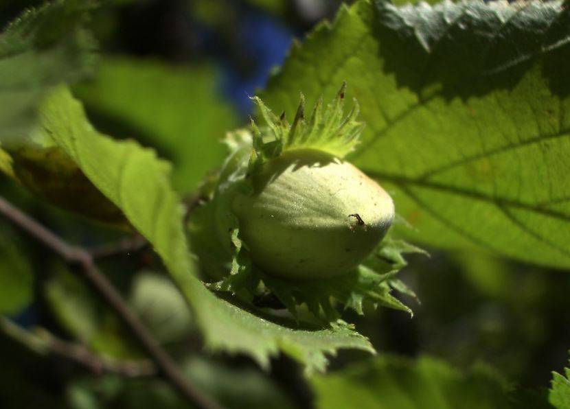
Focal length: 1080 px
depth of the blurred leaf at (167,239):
10cm
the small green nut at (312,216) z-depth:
12cm
